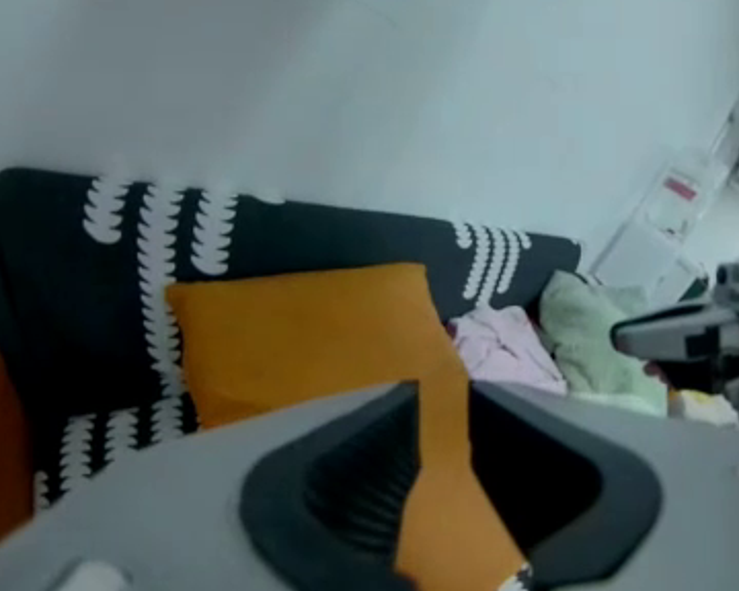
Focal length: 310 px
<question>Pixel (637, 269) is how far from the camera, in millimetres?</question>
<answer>It's about 1130 mm away.</answer>
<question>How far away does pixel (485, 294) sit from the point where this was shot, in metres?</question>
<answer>It's roughly 0.719 m from the lens.</answer>
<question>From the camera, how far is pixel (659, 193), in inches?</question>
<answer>About 39.9 in from the camera.</answer>
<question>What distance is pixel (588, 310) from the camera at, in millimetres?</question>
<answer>Close to 757 mm.</answer>
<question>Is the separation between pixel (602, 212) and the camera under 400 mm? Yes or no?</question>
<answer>No.</answer>
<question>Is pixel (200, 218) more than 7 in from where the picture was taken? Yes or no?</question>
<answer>Yes.</answer>
